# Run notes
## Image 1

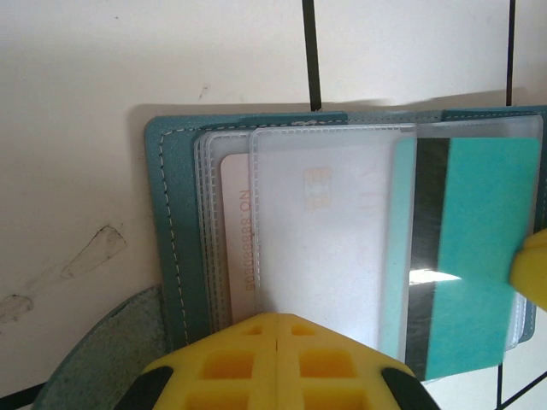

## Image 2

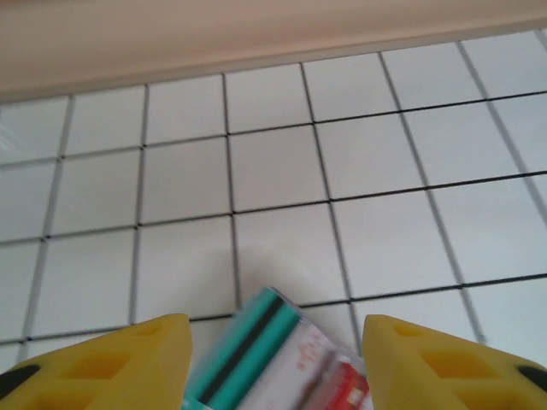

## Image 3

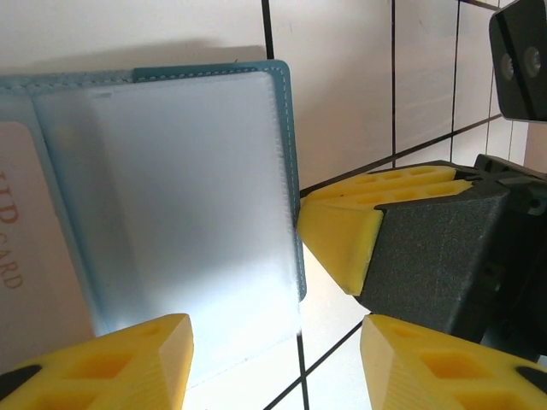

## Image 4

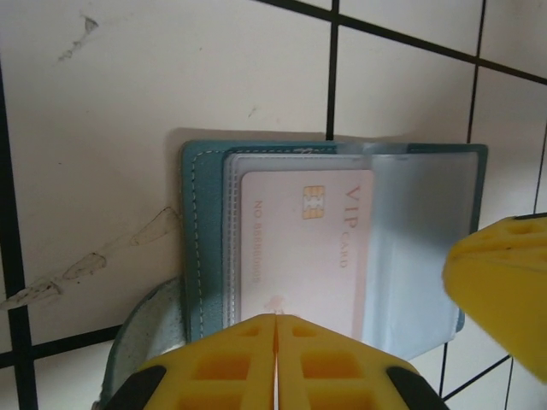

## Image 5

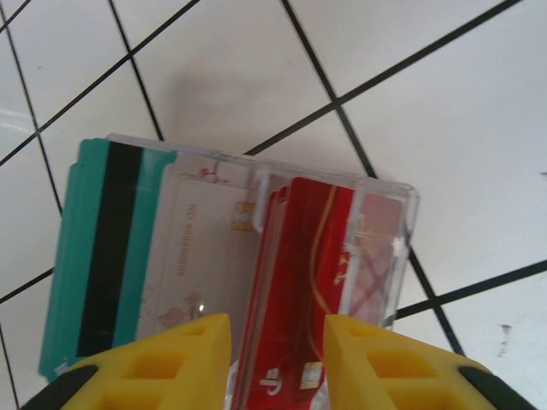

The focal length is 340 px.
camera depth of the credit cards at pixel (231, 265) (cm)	12
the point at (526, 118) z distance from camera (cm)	13
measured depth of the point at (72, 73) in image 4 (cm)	8
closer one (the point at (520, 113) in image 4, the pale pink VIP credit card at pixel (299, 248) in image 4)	pale pink VIP credit card at pixel (299, 248) in image 4
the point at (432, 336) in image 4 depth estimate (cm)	17
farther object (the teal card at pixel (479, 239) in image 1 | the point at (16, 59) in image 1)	teal card at pixel (479, 239) in image 1
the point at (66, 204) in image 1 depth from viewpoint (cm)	7
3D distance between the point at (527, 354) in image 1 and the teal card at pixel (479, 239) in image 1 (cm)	12
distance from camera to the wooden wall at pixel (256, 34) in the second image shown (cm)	42
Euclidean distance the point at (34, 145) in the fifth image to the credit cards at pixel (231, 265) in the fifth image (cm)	22
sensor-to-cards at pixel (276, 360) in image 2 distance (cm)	23
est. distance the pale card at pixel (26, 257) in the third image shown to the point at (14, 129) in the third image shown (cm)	3
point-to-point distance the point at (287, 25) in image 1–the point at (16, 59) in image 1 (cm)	6
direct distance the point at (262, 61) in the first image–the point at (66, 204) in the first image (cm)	6
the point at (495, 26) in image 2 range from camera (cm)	43
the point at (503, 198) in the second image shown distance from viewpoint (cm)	33
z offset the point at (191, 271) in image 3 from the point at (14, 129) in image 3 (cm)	4
